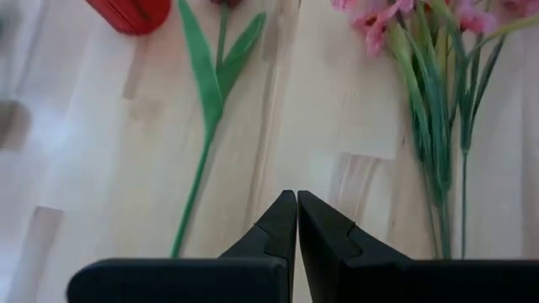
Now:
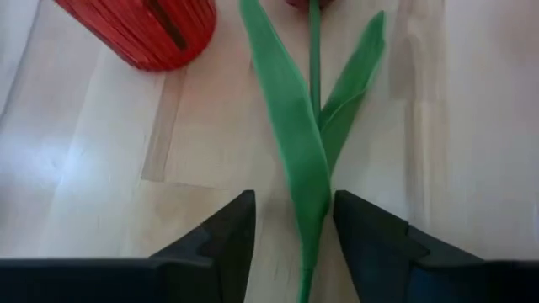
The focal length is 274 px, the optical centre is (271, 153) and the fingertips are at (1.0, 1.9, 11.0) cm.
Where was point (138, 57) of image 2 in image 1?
[120, 25]
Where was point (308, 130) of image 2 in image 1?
[211, 73]
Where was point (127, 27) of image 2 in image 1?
[113, 4]
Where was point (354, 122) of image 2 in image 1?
[240, 74]
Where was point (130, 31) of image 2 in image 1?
[114, 7]
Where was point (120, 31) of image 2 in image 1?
[108, 7]
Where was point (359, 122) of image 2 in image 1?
[243, 73]
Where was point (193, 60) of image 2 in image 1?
[155, 29]
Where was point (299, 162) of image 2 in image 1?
[205, 89]
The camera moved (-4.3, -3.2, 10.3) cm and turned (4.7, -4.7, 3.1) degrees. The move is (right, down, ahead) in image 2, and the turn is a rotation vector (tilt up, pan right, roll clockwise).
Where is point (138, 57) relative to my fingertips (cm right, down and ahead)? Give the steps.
Same point in image 1: (120, 25)
Lens distortion: small, but the point shifts too little to triangulate reliably
Depth by eye ≈ 12.7 cm
Right of the camera = (x - centre x) × depth / focal length = (138 - 271) × 12.7 / 274 = -6.2 cm
Down from the camera = (y - centre y) × depth / focal length = (57 - 153) × 12.7 / 274 = -4.4 cm
Offset = (right, down, depth) - fingertips = (-6.2, -4.4, 12.7) - (1.0, 1.9, 11.0) = (-7.2, -6.3, 1.7) cm
Is that point where the fingertips would close? no
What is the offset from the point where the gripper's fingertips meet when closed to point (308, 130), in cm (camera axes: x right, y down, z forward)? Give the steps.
Same point in image 1: (211, 73)
Lens distortion: small
Corrected for the turn = (211, 73) rotated by (-4.7, 4.7, -3.1) degrees = (232, 100)
Parallax in x = 232 - 308 = -76 px
Pixels from centre = 232 - 271 = -39 px
Depth = (focal length × move right - pixels from centre × move ahead) / parallax = (274 × (-4.3) - (-39) × 10.3) / (-76) = (-1178.2 - (-401.7)) / (-76) = -776.5 / (-76) = 10.2 cm
Right of the camera = (x - centre x) × depth / focal length = (308 - 271) × 10.2 / 274 = 1.4 cm
Down from the camera = (y - centre y) × depth / focal length = (130 - 153) × 10.2 / 274 = -0.9 cm
Offset = (right, down, depth) - fingertips = (1.4, -0.9, 10.2) - (1.0, 1.9, 11.0) = (0.4, -2.8, -0.8) cm
Is that point where the fingertips would close? no
